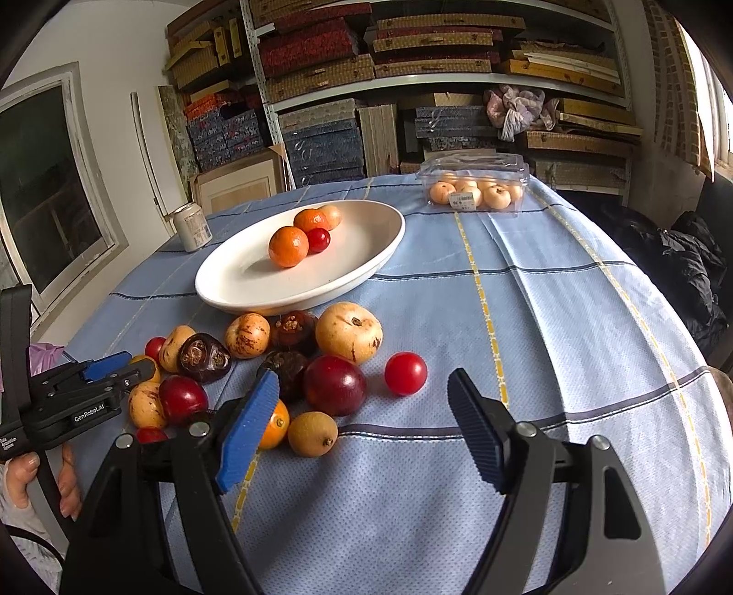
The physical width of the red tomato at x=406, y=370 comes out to 2.7 centimeters.
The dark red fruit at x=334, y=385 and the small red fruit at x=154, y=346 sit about 20.4 centimeters from each other.
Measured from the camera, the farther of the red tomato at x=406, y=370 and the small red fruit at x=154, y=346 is the small red fruit.
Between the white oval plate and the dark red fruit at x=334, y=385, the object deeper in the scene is the white oval plate.
